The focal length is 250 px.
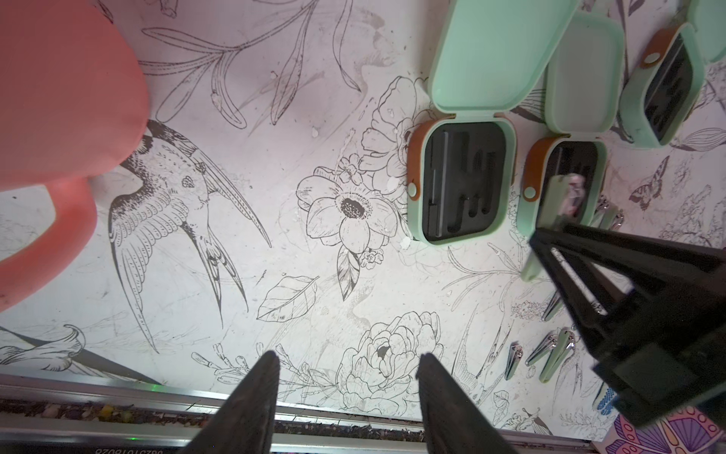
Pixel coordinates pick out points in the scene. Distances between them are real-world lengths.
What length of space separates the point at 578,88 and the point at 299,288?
1.149ft

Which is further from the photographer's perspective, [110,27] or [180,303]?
[180,303]

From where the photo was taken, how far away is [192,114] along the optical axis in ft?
0.549

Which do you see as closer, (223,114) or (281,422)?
(223,114)

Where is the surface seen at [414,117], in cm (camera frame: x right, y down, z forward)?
(5.6, -8.6, 22.1)

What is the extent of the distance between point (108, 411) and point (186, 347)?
0.079 m

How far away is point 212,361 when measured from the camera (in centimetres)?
21.2

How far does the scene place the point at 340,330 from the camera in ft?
0.815

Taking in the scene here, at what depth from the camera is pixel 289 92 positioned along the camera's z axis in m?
0.183

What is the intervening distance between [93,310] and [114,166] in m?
0.095

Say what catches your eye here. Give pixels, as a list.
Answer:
- pink watering can (59, 98)

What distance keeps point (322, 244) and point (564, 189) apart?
0.597 ft

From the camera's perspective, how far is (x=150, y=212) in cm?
17.2

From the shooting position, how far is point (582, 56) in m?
0.266

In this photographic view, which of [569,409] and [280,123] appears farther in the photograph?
[569,409]

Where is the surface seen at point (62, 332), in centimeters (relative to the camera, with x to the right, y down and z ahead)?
(-19.4, 6.9, 17.1)

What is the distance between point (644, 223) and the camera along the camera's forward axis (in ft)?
1.293

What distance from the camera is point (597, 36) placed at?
26.7 cm
